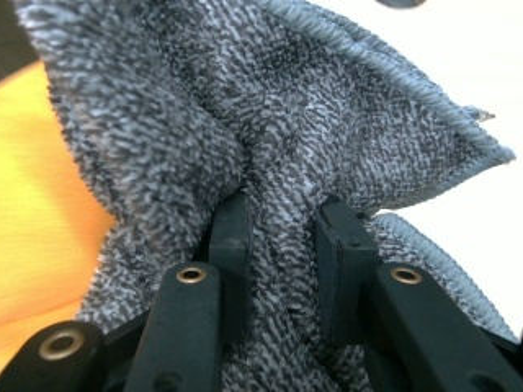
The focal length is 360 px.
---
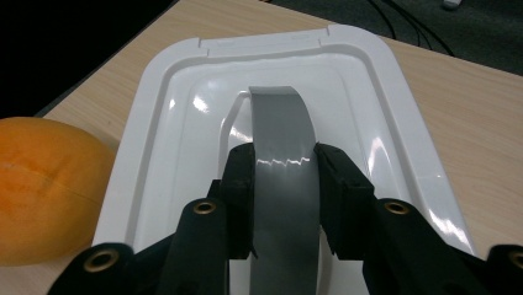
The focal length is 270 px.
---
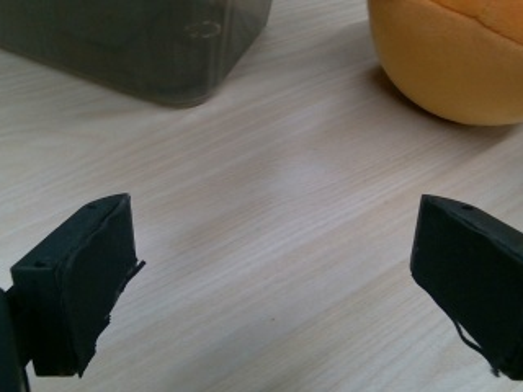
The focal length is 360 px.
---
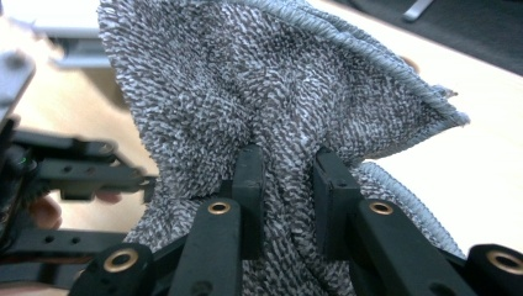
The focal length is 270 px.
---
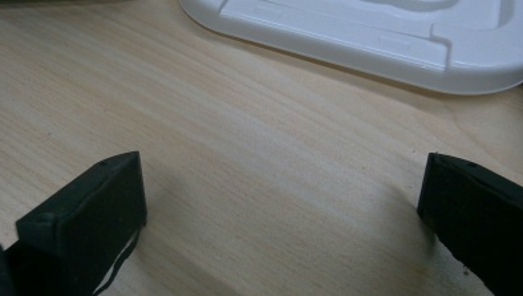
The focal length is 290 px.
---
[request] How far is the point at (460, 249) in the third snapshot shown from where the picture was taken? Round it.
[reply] About 8 centimetres.
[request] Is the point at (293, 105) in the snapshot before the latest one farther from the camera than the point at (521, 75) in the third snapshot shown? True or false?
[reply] False.
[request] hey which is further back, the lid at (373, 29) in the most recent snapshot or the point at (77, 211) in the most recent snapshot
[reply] The lid at (373, 29) in the most recent snapshot.
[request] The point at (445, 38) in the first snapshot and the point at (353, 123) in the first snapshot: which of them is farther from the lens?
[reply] The point at (445, 38) in the first snapshot.
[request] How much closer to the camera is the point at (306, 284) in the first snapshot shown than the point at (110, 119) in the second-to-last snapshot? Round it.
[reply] 24 centimetres.
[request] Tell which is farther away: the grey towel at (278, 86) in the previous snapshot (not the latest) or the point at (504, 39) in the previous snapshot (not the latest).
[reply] The point at (504, 39) in the previous snapshot (not the latest).
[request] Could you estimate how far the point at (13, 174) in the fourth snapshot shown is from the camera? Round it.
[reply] About 13 centimetres.
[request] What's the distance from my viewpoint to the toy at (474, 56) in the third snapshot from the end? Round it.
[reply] About 17 centimetres.
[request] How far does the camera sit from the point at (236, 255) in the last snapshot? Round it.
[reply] About 9 centimetres.
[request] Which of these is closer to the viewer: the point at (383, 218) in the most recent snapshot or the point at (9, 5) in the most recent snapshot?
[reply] The point at (383, 218) in the most recent snapshot.
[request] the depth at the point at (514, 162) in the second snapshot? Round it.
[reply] About 27 centimetres.
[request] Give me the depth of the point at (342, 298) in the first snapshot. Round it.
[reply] About 7 centimetres.
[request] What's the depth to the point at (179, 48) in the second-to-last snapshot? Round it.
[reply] About 9 centimetres.
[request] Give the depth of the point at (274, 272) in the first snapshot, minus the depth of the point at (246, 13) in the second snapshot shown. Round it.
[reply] -35 centimetres.
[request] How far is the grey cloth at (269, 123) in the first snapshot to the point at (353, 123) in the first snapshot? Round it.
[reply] About 2 centimetres.
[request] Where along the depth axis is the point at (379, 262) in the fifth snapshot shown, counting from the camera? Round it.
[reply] About 9 centimetres.
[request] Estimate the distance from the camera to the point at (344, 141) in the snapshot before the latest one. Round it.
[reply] About 10 centimetres.
